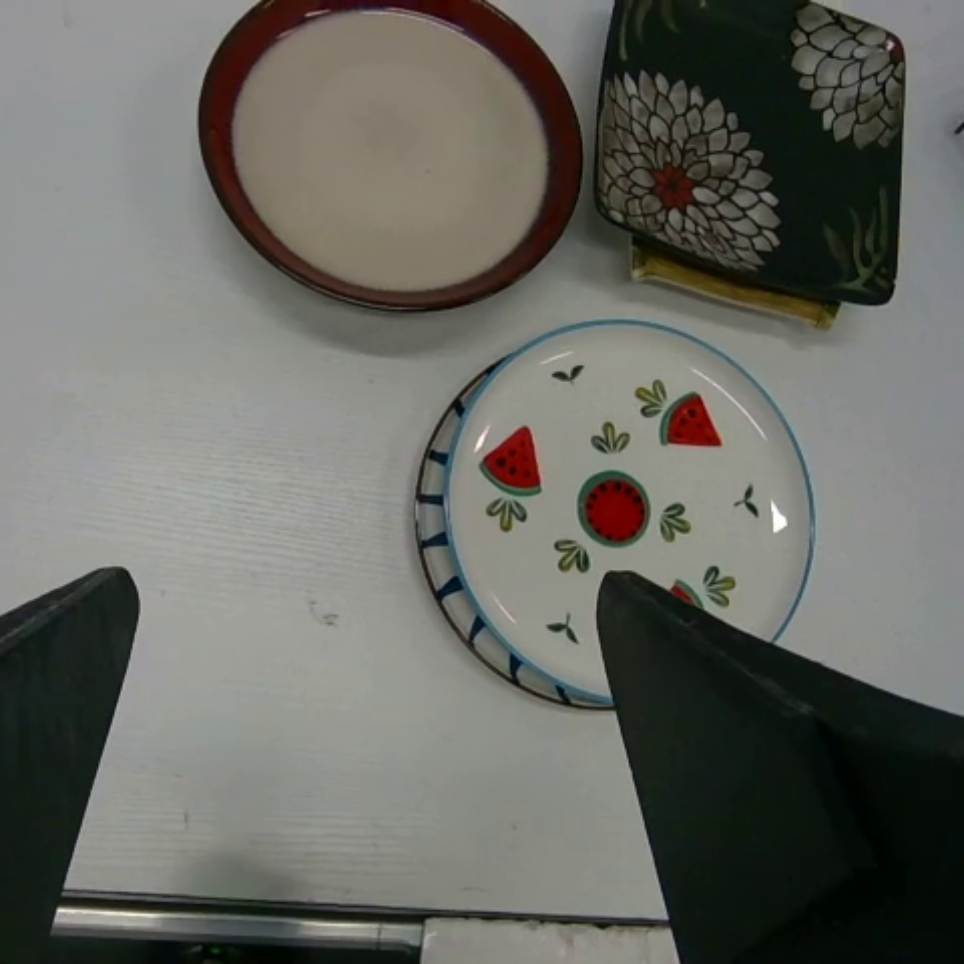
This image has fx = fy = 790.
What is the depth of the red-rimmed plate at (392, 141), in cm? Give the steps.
Real size ~ 19.9 cm
Opposite edges: (203, 155), (581, 155)
Size in pixels = 581 - 203 = 378 px
Distance from the camera = focal length * real size / size in pixels = 790 * 19.9 / 378 = 41.6 cm
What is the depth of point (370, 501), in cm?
41.7
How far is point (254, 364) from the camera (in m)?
0.419
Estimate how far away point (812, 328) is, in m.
0.478
